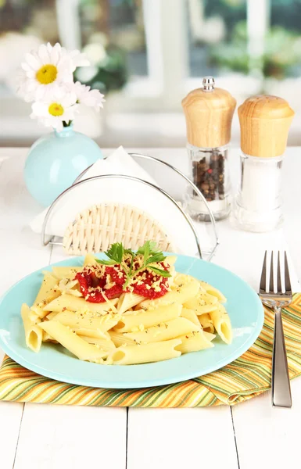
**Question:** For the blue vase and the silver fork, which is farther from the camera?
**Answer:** the blue vase

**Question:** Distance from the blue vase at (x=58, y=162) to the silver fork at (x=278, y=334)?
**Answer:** 345 mm

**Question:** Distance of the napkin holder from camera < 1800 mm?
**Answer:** yes

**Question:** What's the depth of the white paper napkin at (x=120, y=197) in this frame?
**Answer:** 992 mm

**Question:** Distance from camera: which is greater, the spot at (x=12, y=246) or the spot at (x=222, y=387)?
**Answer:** the spot at (x=12, y=246)

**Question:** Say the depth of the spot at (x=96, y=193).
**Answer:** 1001 mm

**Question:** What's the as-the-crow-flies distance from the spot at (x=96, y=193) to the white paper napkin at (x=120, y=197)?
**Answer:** 25 mm

